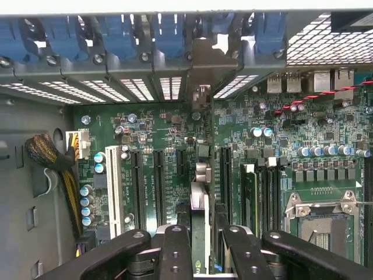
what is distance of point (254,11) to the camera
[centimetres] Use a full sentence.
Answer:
Along the camera's viewing axis, point (254,11) is 6.5 centimetres out.
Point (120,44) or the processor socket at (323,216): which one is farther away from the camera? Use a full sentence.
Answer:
Of point (120,44) and the processor socket at (323,216), the more remote from the camera is the processor socket at (323,216).
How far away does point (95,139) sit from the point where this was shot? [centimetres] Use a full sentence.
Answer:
The camera is separated from point (95,139) by 20.9 centimetres.
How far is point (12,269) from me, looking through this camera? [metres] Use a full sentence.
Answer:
In camera coordinates, point (12,269) has a depth of 0.133 metres.
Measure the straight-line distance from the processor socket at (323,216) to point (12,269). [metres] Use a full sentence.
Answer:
As the crow flies, the processor socket at (323,216) to point (12,269) is 0.252 metres.
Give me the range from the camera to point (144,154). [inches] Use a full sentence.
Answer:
From the lens, point (144,154) is about 8.3 inches away.
